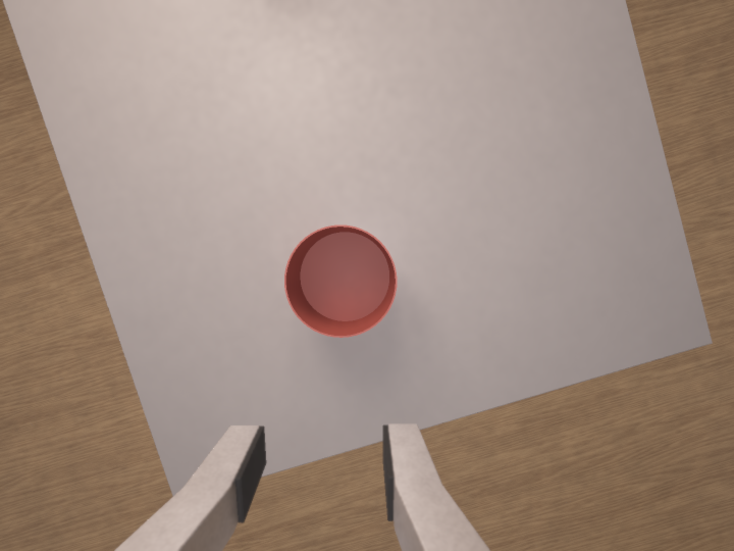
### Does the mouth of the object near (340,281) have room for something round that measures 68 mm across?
Yep

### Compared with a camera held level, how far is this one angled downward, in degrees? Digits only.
87

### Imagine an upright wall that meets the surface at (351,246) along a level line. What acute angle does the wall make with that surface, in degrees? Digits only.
90

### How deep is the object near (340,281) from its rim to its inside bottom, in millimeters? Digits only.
80

